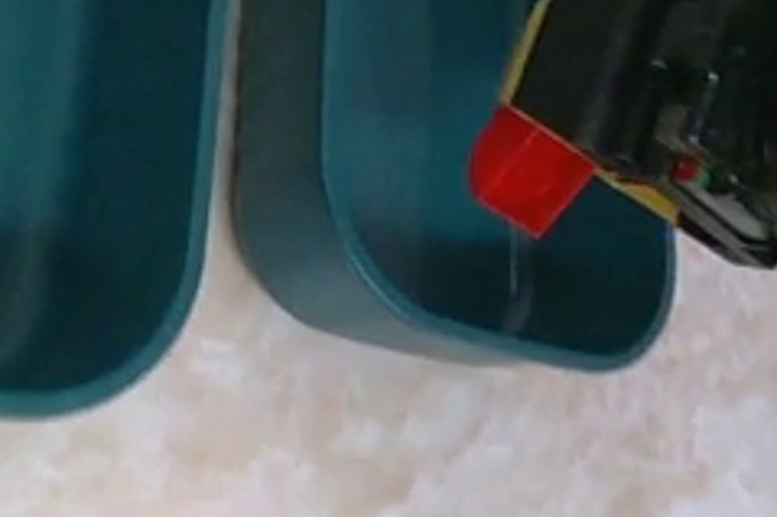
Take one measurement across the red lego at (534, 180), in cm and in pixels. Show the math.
Real size ≈ 3.7 cm
Opposite edges: (479, 141), (571, 207)
Apparent size = sqrt((571 - 479)^2 + (207 - 141)^2) = 113 px
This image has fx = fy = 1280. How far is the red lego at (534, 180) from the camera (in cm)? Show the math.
Distance from the camera = focal length * real size / apparent size = 1280 * 3.7 / 113 = 41.9 cm
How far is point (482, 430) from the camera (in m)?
0.475
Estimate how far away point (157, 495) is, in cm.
37.8
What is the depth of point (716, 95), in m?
0.321
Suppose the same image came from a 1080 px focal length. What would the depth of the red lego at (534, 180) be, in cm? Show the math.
Distance from the camera = focal length * real size / apparent size = 1080 * 3.7 / 113 = 35.4 cm
